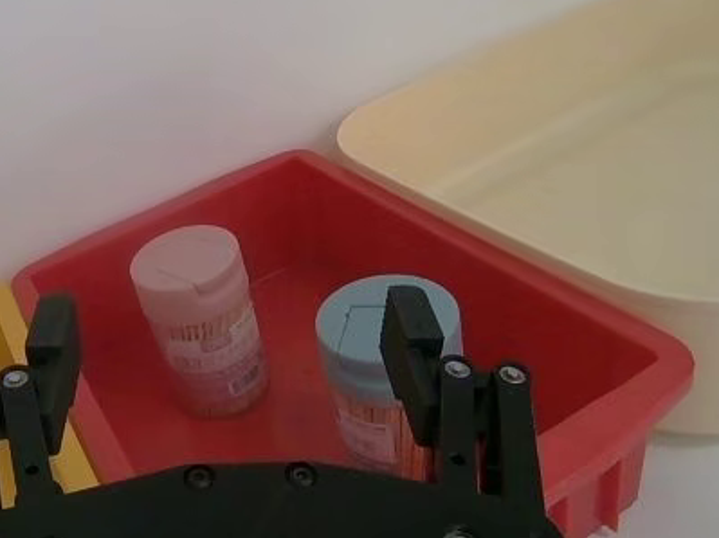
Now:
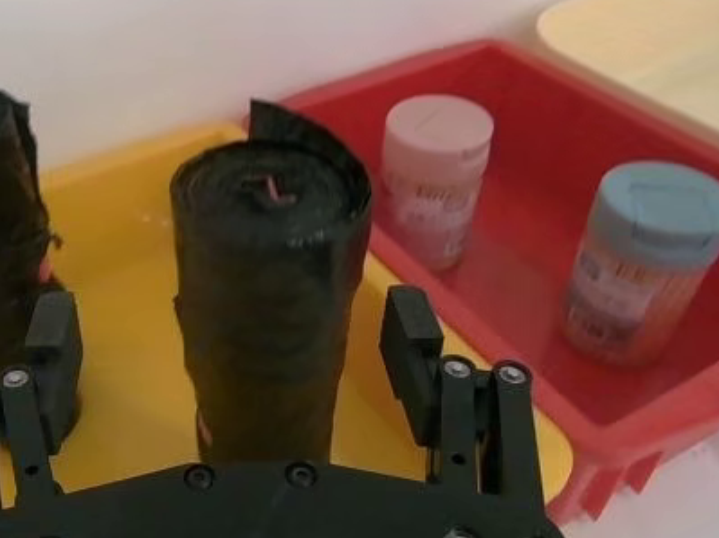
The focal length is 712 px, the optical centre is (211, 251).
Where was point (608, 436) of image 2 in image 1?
out of view
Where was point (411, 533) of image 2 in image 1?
on the gripper
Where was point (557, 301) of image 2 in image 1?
hidden
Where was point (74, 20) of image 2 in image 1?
out of view
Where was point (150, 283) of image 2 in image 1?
out of view
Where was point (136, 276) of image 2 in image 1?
out of view
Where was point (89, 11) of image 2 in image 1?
out of view
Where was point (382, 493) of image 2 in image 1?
on the gripper
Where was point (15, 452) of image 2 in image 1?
on the gripper
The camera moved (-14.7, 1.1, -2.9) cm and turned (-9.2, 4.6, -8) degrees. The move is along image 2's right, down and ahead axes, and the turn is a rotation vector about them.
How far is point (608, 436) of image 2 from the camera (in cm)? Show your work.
Same point in image 1: out of view, so can't triangulate
Depth by eye ≈ 21.8 cm
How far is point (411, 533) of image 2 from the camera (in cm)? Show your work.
Same point in image 1: it moves with the camera, so can't triangulate
Depth by eye ≈ 10.7 cm
